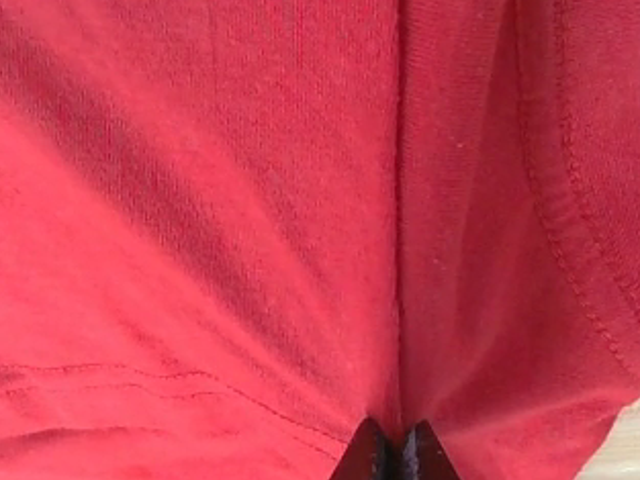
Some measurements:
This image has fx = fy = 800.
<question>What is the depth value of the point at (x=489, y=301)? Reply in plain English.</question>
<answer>The point at (x=489, y=301) has a depth from the camera of 16.1cm.</answer>
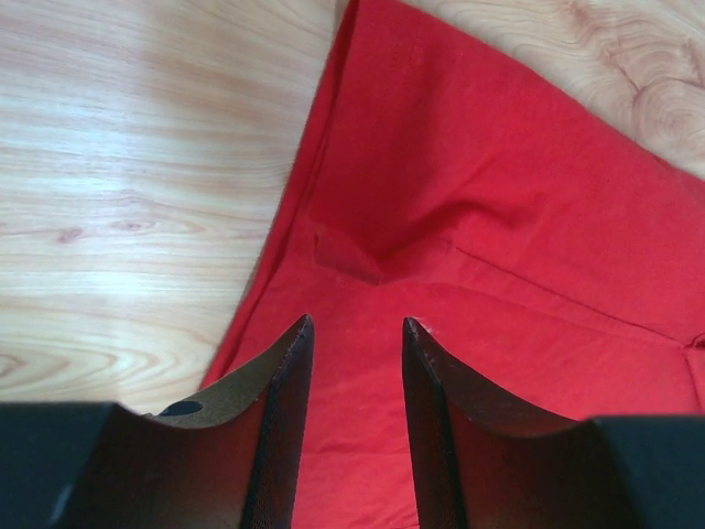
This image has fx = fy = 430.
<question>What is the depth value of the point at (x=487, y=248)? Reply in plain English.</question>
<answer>The point at (x=487, y=248) has a depth from the camera of 23.3cm.</answer>
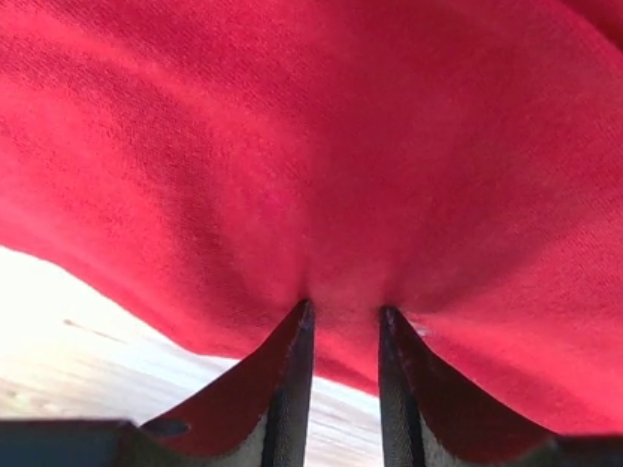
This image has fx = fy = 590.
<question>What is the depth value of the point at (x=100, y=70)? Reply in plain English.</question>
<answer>The point at (x=100, y=70) has a depth from the camera of 10.1cm.</answer>
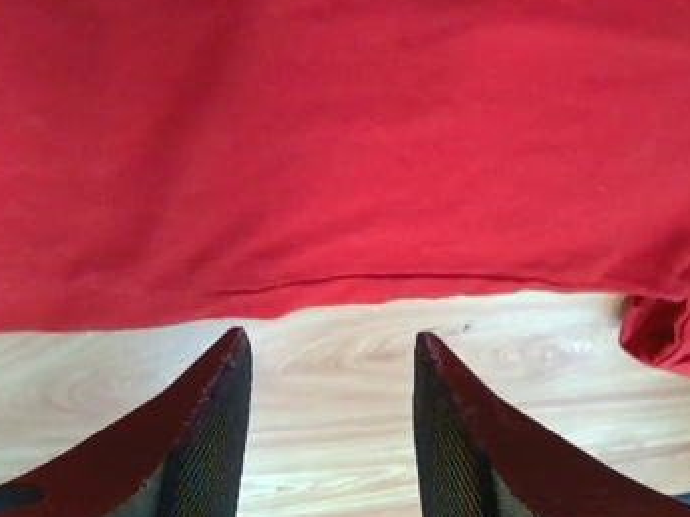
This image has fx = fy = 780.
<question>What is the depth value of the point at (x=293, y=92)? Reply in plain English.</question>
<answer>The point at (x=293, y=92) has a depth from the camera of 18.8cm.</answer>
